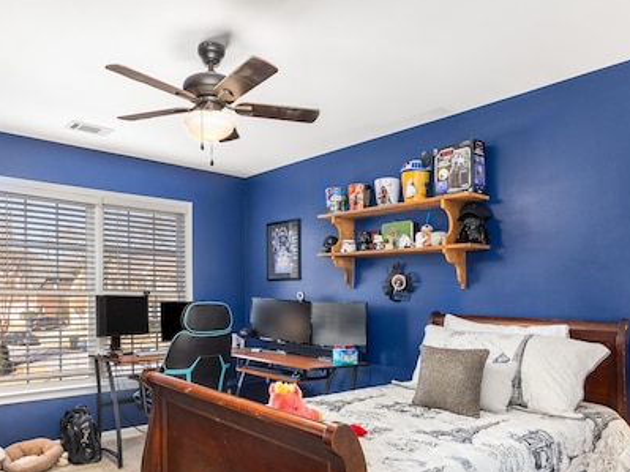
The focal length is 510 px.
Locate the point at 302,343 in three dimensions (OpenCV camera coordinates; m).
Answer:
(-0.12, 0.95, 4.42)

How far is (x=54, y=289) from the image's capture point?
403 centimetres

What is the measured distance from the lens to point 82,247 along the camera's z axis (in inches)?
167

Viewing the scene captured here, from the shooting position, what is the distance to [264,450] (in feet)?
5.29

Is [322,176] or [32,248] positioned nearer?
[32,248]

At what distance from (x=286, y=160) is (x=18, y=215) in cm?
244

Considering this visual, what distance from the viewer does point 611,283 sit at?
304 centimetres

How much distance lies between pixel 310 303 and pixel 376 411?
1953mm

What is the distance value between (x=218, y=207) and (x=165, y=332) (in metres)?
1.47

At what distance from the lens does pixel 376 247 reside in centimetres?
410

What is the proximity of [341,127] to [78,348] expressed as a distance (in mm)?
2859

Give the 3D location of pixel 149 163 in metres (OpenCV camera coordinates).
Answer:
(-1.58, -0.69, 4.72)

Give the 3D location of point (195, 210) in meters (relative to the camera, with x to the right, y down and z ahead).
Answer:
(-1.22, -0.25, 5.07)

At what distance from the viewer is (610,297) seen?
3.04 meters

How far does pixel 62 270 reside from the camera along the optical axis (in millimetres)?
4102

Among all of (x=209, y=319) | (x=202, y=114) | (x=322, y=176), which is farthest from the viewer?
(x=322, y=176)

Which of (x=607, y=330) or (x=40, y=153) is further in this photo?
(x=40, y=153)

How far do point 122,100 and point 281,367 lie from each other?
7.64 feet

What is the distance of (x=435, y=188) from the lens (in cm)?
368

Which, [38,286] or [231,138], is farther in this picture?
[38,286]

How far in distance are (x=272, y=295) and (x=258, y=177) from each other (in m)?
1.28

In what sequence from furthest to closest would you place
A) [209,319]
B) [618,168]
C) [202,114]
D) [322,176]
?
[322,176]
[209,319]
[618,168]
[202,114]

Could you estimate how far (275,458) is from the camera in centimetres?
157
